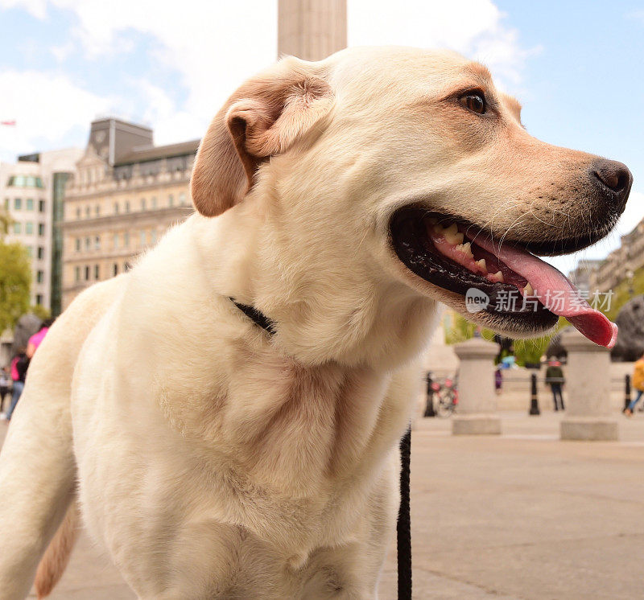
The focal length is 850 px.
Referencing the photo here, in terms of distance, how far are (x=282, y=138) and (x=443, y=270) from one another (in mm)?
546

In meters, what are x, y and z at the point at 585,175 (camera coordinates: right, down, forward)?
(0.67, -0.32, 2.17)

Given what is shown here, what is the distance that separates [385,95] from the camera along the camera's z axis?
7.52 feet

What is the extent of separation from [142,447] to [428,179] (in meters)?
1.05

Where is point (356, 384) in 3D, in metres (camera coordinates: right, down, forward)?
(0.09, 0.23, 2.35)

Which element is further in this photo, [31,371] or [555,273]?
[31,371]

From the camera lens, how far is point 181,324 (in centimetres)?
227

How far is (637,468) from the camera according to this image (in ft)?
29.1

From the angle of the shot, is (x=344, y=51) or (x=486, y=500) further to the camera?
(x=486, y=500)

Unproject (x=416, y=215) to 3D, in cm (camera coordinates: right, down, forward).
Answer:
(25, -22, 225)

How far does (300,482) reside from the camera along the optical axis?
222 cm

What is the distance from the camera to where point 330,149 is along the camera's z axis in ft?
7.32

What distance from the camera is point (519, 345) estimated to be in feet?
8.46

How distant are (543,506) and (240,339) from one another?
4.66m

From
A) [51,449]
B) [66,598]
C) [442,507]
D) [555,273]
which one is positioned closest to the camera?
[555,273]

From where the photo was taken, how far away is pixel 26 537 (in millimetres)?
2705

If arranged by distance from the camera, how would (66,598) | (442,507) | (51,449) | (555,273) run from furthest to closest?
(442,507), (66,598), (51,449), (555,273)

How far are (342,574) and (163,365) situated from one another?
76cm

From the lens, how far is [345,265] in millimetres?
2244

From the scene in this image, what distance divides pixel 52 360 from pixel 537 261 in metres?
1.73

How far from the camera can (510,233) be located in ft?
7.16

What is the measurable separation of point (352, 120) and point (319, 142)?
0.37ft
